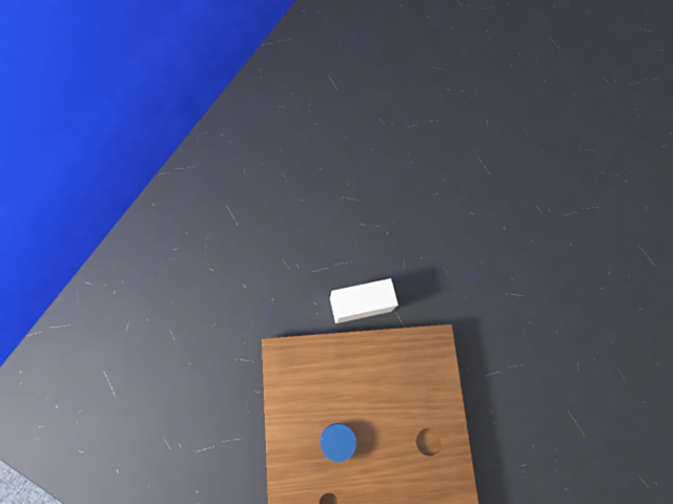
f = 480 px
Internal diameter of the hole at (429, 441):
2.7 cm
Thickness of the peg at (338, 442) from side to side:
3.5 cm
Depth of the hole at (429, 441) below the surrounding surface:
0.8 cm
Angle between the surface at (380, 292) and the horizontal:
0°
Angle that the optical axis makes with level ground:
73°
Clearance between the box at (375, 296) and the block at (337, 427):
1.4 cm
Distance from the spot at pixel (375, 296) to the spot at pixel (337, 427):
14.0 cm
